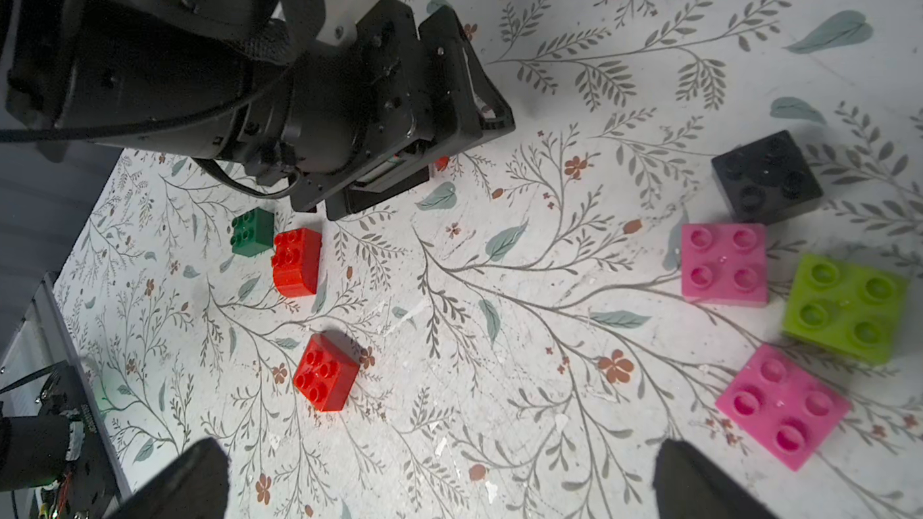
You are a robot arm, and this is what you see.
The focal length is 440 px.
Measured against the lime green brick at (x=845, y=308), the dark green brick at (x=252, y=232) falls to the left in the image.
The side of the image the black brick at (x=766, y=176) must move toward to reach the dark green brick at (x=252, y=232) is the left.
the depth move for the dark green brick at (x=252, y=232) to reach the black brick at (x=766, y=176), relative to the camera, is closer
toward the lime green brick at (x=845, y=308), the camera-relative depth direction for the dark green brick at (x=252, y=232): closer
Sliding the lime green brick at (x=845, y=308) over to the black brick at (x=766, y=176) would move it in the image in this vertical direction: up.
